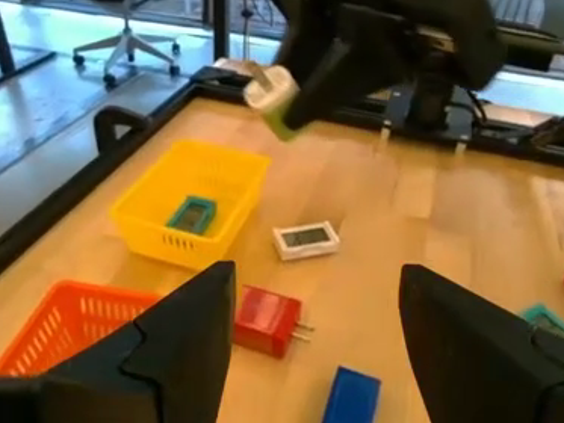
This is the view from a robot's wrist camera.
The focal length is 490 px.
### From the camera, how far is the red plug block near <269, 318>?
Around 405 mm

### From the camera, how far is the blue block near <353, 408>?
Around 356 mm

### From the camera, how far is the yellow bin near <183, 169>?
Around 569 mm

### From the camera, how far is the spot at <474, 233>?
Around 553 mm

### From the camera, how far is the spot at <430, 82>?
Around 674 mm

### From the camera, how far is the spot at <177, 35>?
Around 3390 mm

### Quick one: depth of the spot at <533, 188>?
Around 632 mm

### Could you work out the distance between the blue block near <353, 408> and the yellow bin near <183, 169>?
Around 330 mm

